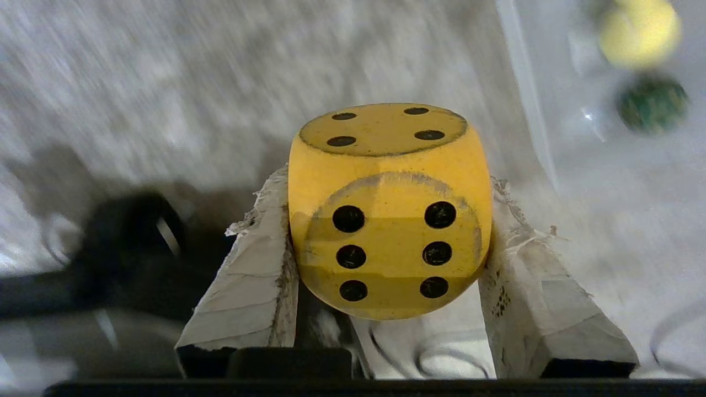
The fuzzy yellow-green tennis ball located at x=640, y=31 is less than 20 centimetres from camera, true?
no
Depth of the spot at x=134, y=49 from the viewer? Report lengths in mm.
Somewhere near 419 millimetres.
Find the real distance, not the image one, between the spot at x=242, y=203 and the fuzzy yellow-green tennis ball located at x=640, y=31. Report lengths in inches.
My estimate is 20.8 inches.
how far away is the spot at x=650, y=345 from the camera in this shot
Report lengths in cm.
Somewhere near 74.1 centimetres.
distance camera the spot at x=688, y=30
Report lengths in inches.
About 14.6 inches.
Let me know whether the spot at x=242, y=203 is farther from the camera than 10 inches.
yes
